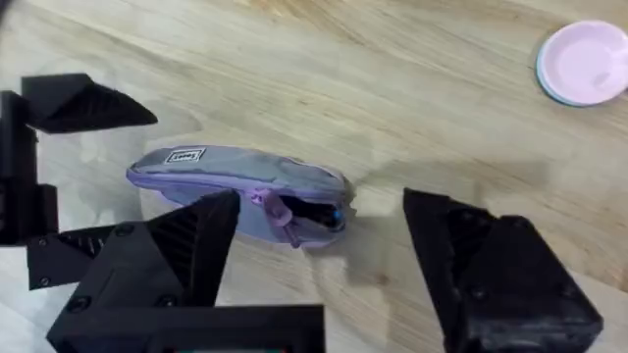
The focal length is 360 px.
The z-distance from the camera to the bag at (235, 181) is 300 mm.
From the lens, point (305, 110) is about 398 mm away.
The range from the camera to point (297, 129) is 398 mm.
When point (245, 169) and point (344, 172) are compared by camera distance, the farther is point (344, 172).
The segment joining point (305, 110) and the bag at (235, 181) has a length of 135 mm.
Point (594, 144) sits 342 mm from the camera.
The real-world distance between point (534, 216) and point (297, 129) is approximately 253 mm.
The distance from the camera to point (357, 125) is 385 mm.
